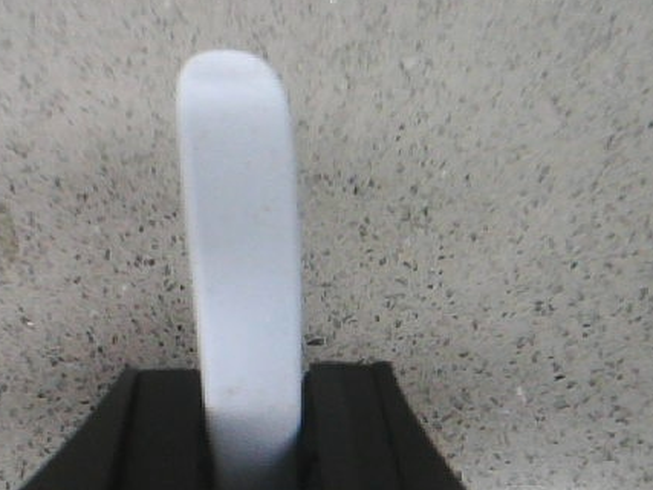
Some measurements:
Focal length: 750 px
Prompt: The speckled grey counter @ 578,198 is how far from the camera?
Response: Depth: 273 millimetres.

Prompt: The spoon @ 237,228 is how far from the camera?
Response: Depth: 91 millimetres.

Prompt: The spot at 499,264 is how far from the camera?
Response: Depth: 268 millimetres.

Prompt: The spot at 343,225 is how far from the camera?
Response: Depth: 269 millimetres.

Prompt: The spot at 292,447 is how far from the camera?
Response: Depth: 101 millimetres.

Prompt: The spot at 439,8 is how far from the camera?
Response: Depth: 284 millimetres.

